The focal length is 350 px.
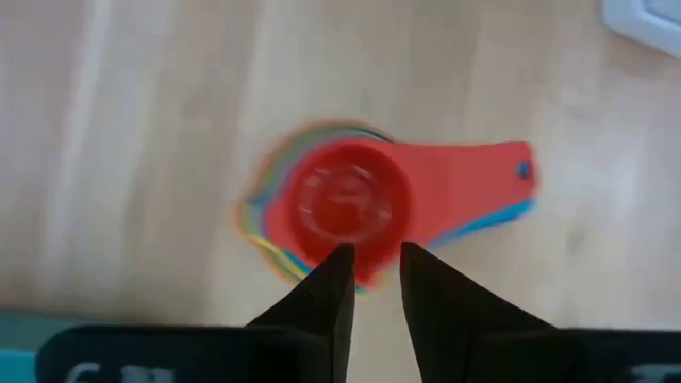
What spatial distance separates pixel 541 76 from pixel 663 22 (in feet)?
0.269

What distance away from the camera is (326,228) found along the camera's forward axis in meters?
0.163

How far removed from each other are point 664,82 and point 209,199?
0.335 meters

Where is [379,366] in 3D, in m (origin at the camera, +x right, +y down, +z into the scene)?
(0.024, 0.113, 0.227)

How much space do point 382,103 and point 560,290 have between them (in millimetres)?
184

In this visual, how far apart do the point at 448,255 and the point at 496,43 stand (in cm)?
14.9

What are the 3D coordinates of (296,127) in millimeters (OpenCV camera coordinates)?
(-30, -43, 217)

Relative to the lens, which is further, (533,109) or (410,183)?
(533,109)

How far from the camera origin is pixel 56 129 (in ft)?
0.647

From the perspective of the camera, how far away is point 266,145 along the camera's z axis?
214 millimetres

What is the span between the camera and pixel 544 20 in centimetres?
23.9

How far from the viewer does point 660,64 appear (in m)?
0.253

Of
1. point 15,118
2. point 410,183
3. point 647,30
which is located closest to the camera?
point 410,183

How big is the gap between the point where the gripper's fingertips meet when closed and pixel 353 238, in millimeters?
55

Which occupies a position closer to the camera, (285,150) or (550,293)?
(285,150)

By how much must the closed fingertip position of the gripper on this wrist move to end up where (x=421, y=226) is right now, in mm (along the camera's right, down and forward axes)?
(26, -5, 50)

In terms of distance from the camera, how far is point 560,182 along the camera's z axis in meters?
0.244

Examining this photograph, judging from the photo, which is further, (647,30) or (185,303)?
(647,30)

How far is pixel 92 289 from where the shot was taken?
20.1cm

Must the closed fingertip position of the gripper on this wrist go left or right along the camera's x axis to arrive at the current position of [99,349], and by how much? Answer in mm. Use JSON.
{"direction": "left", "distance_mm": 36}

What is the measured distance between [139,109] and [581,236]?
30.7 centimetres

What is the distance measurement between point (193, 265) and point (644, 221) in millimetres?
320

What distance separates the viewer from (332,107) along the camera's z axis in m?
0.220

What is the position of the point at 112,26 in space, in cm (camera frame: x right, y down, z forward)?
(-13.6, -10.0, 20.1)

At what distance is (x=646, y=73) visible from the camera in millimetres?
251

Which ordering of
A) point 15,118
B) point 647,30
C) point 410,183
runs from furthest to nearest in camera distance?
point 647,30, point 15,118, point 410,183

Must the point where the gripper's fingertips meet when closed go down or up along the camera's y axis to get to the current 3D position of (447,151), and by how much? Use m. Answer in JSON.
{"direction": "up", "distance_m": 0.040}
